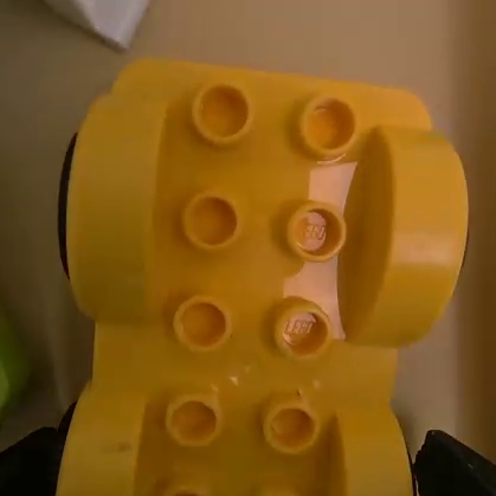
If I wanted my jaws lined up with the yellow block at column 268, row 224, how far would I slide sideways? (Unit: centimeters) Roughly 0.4cm right for the yellow block at column 268, row 224.
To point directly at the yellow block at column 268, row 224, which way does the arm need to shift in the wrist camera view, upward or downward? Up.
